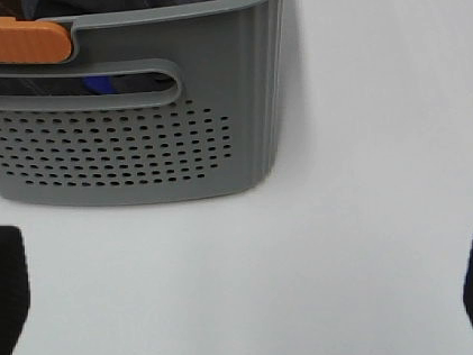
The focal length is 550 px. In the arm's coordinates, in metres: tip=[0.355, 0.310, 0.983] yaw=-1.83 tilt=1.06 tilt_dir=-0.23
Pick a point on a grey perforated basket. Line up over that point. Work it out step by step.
Grey perforated basket: at (128, 144)
Where the gripper would land: below the image
Error right in the image ≈ -0.083 m
Error up in the image ≈ 0.163 m
Image right, in the arm's axes = (cos(yaw), sin(yaw)) = (cos(-1.83), sin(-1.83)) = (-0.256, -0.967)
Image up, in the arm's axes = (-sin(yaw), cos(yaw)) = (0.967, -0.256)
Move = error right × image right + error up × image up = -0.083 × (-0.256, -0.967) + 0.163 × (0.967, -0.256) = (0.179, 0.039) m
Goal = tip + move = (0.355, 0.310) + (0.179, 0.039) = (0.534, 0.349) m
Length of the move = √(0.179² + 0.039²) = 0.183 m
Lined up to begin with (within 0.02 m)? 0.183 ≥ 0.02, so no
